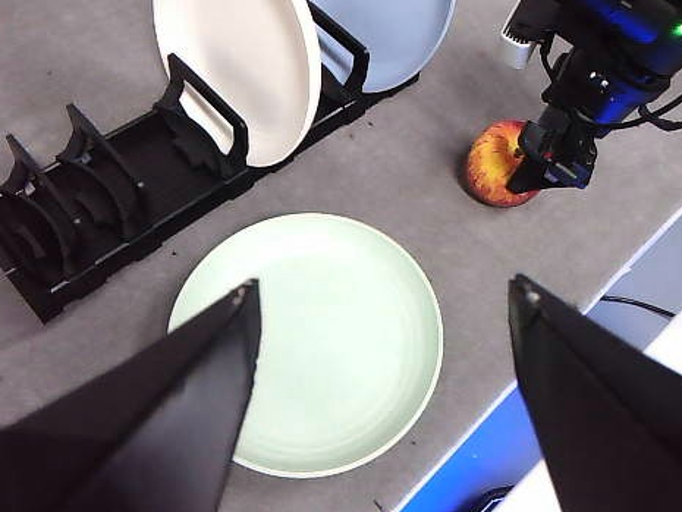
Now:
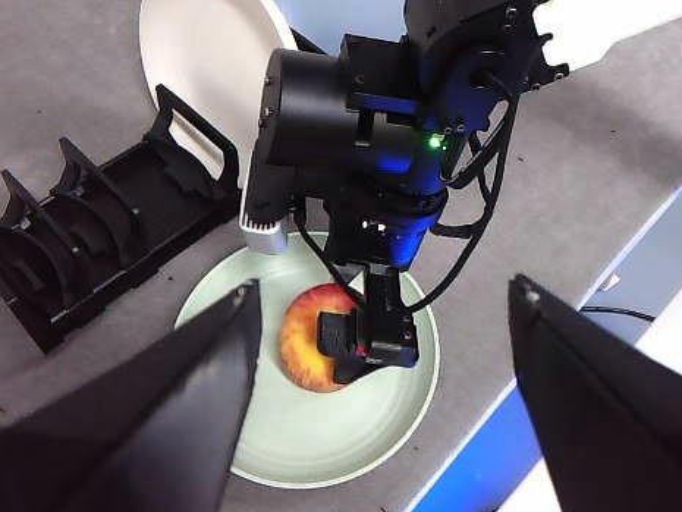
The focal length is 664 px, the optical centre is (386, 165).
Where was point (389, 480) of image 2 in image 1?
[385, 473]
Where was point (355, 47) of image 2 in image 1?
moved
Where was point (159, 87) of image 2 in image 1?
[171, 56]
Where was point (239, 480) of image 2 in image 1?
[238, 467]
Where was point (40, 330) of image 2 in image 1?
[39, 300]
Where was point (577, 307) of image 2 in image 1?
[586, 304]
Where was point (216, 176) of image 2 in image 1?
[225, 152]
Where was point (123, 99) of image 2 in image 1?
[135, 64]
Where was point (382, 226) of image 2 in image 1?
moved
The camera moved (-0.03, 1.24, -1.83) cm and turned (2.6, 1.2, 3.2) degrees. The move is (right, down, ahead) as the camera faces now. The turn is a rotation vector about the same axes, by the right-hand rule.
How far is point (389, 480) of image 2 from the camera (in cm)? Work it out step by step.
In image 1: (385, 473)
Lens distortion: small
With the camera's turn undone = (385, 473) rotated by (-2.6, -1.2, -3.2) degrees = (389, 510)
Shift in y = 510 - 480 = 30 px
Pixels from centre = 510 - 165 = 345 px
Depth = (focal length × move down - pixels from centre × move ahead) / shift = (664 × 1.24 - 345 × (-1.83)) / 30 = (823.36 - (-631.35)) / 30 = 1454.71 / 30 = 48.5 cm
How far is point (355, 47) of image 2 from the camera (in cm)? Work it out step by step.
In image 1: it moved, so can't triangulate
Estimated depth ≈ 33.7 cm
